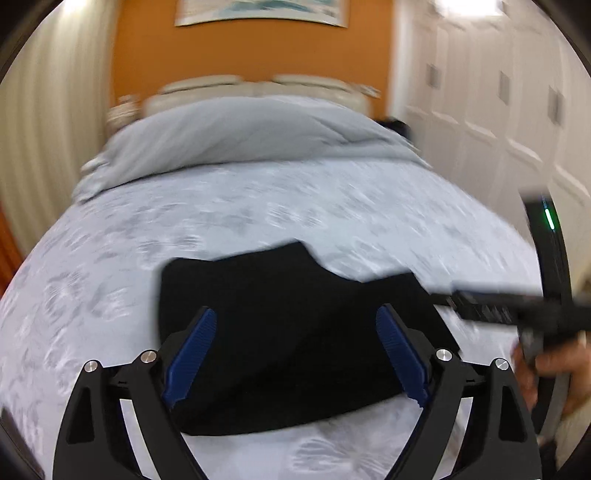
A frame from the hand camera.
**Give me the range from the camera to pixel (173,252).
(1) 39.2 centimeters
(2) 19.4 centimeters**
(1)

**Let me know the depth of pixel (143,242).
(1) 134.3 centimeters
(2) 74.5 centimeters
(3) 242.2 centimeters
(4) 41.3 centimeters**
(4)

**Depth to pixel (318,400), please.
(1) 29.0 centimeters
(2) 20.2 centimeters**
(2)

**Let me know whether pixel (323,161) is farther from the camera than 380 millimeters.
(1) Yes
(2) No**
(1)

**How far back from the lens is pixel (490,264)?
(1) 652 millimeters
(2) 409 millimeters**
(2)

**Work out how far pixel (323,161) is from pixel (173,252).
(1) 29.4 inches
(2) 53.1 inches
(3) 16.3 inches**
(1)

